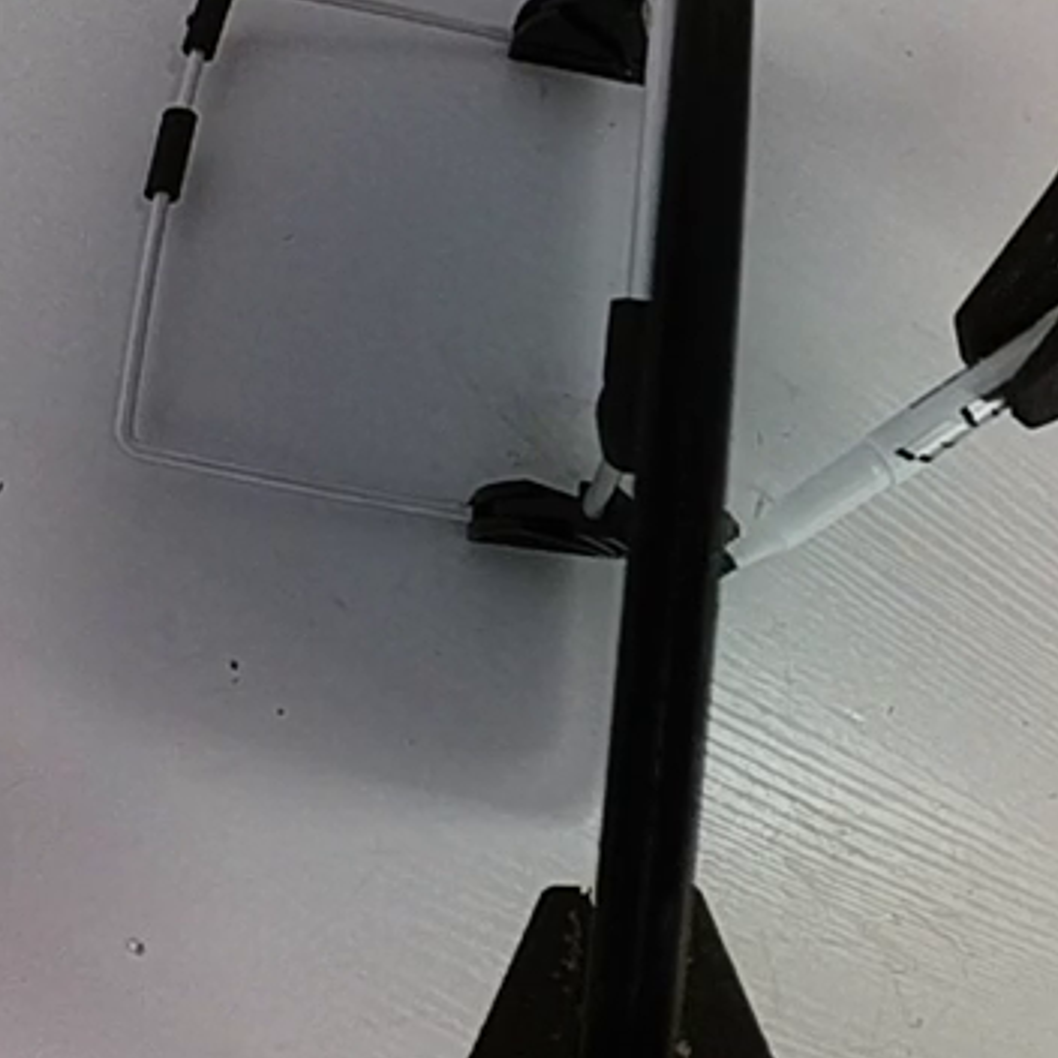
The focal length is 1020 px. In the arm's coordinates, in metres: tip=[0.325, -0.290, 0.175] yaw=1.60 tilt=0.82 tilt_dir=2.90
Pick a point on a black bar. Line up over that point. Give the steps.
Black bar: at (665, 656)
Spot straight below the gripper: (454, 808)
Gap right in the image ≈ -0.009 m (measured parallel to the ground, though from here the point appears right of the landing spot)
Gap up in the image ≈ 0.024 m
Image right, in the arm's axes = (cos(yaw), sin(yaw)) = (cos(1.60), sin(1.60)) = (-0.029, 1.000)
Image up, in the arm's axes = (-sin(yaw), cos(yaw)) = (-1.000, -0.029)
Move = gap right · image right + gap up · image up = -0.009 · (-0.029, 1.000) + 0.024 · (-1.000, -0.029) = (-0.024, -0.010) m
New position = tip + move = (0.325, -0.290) + (-0.024, -0.010) = (0.301, -0.300) m
Distance to move = √((-0.024)² + (-0.010)²) = 0.026 m
Already lined up (within 0.02 m)? 0.026 ≥ 0.02, so no
